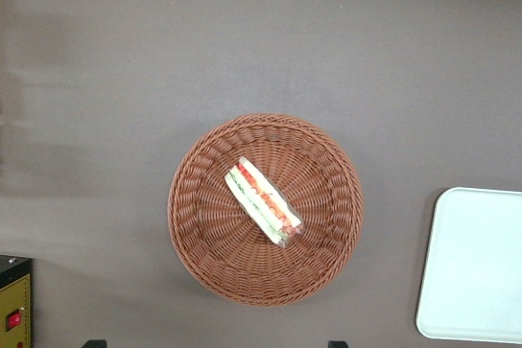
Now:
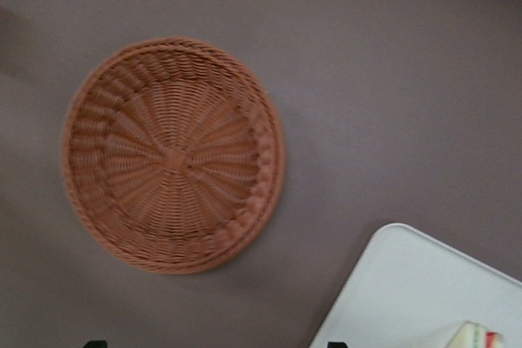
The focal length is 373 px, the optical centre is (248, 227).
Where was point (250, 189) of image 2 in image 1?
[331, 208]
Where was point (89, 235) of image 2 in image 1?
[209, 297]
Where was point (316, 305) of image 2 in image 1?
[410, 274]
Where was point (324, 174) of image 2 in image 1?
[381, 174]
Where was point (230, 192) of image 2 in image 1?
[315, 217]
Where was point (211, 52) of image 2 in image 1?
[270, 119]
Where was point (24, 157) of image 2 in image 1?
[129, 258]
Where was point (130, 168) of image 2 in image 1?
[227, 231]
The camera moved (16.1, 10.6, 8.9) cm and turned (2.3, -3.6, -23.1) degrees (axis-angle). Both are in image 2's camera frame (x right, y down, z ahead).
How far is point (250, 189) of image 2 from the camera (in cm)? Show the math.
Match in image 1: (331, 208)
Lens distortion: small
With the camera's turn undone = (331, 208) rotated by (-2.3, 3.6, 23.1) degrees = (353, 262)
Disparity in x = 353 - 250 = 103 px
Pixels from centre = 353 - 248 = 105 px
Depth = (focal length * move right - pixels from centre * move ahead) / disparity = (373 * 16.1 - 105 * 8.9) / 103 = (6005.3 - 934.5) / 103 = 5070.8 / 103 = 49.2 cm
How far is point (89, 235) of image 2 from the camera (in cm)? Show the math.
Match in image 1: (209, 297)
Lens distortion: small
With the camera's turn undone = (209, 297) rotated by (-2.3, 3.6, 23.1) degrees = (204, 295)
Disparity in x = 204 - 89 = 115 px
Pixels from centre = 204 - 248 = -44 px
Depth = (focal length * move right - pixels from centre * move ahead) / disparity = (373 * 16.1 - (-44) * 8.9) / 115 = (6005.3 - (-391.6)) / 115 = 6396.9 / 115 = 55.6 cm
